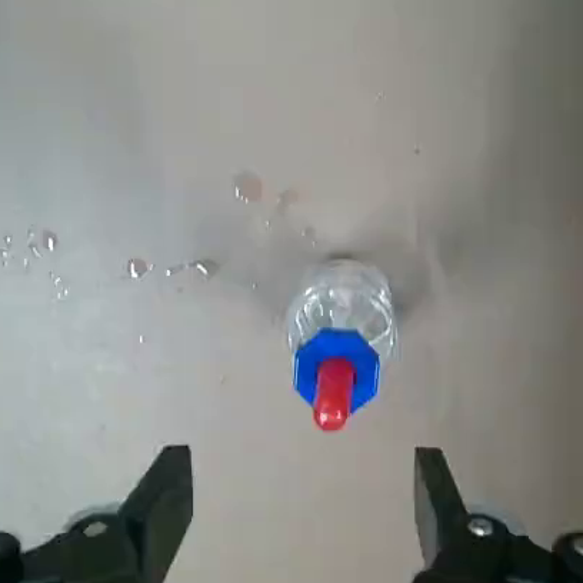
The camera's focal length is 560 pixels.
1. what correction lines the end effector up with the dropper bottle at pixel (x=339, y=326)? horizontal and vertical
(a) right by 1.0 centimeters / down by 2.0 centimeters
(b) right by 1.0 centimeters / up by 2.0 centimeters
b
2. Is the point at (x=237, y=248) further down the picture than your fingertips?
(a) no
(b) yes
a
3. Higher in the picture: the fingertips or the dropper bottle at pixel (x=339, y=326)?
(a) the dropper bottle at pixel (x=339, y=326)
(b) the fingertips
a
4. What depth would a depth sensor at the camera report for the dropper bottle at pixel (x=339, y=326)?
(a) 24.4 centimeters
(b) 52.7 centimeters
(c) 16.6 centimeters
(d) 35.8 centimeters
a
